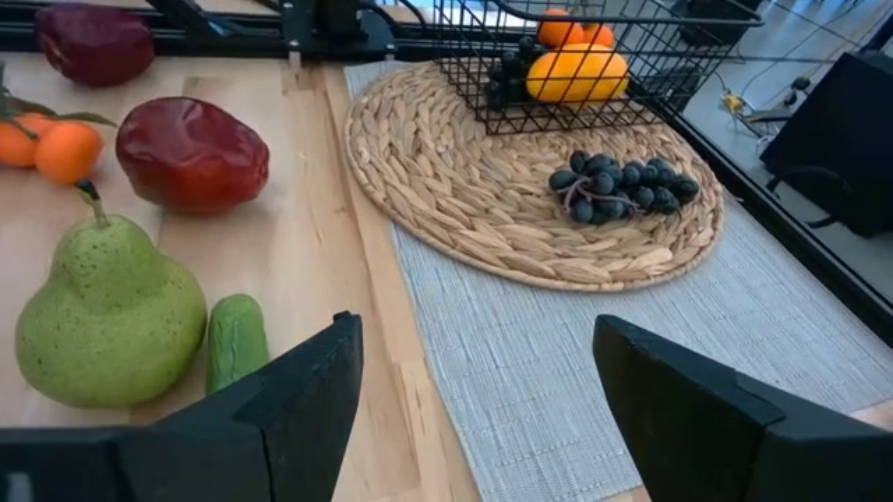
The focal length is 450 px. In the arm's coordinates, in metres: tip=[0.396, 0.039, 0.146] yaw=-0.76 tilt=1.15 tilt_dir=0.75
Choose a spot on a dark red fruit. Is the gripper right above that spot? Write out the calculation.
Dark red fruit: at (194, 151)
Where the gripper would land: below the picture
Error right in the picture ≈ -0.156 m
Error up in the picture ≈ 0.180 m
Picture right, in the arm's axes = (cos(yaw), sin(yaw)) = (cos(-0.76), sin(-0.76)) = (0.725, -0.689)
Picture up, in the arm's axes = (-sin(yaw), cos(yaw)) = (0.689, 0.725)
Move = error right × picture right + error up × picture up = -0.156 × (0.725, -0.689) + 0.180 × (0.689, 0.725) = (0.011, 0.238) m
Target = tip + move = (0.396, 0.039) + (0.011, 0.238) = (0.407, 0.277) m
Length of the move = √(0.011² + 0.238²) = 0.238 m
Lined up (within 0.02 m)? 0.238 ≥ 0.02, so no
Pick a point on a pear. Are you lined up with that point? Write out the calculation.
Pear: at (103, 314)
Where the gripper would land: below the picture
Error right in the picture ≈ -0.148 m
Error up in the picture ≈ 0.055 m
Picture right, in the arm's axes = (cos(yaw), sin(yaw)) = (cos(-0.76), sin(-0.76)) = (0.725, -0.689)
Picture up, in the arm's axes = (-sin(yaw), cos(yaw)) = (0.689, 0.725)
Move = error right × picture right + error up × picture up = -0.148 × (0.725, -0.689) + 0.055 × (0.689, 0.725) = (-0.069, 0.142) m
Target = tip + move = (0.396, 0.039) + (-0.069, 0.142) = (0.327, 0.181) m
Length of the move = √((-0.069)² + 0.142²) = 0.158 m
Lined up (within 0.02 m)? 0.158 ≥ 0.02, so no
